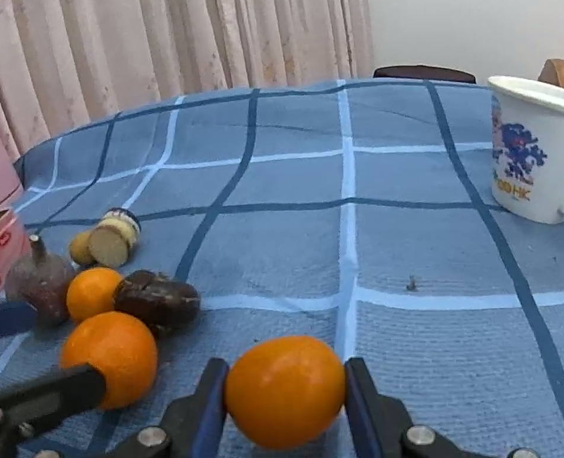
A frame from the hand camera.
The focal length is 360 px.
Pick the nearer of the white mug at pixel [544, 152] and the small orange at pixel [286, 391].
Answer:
small orange
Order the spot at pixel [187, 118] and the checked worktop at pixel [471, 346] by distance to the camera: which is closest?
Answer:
checked worktop at pixel [471, 346]
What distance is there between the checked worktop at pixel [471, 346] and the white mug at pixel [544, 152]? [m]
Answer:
0.152
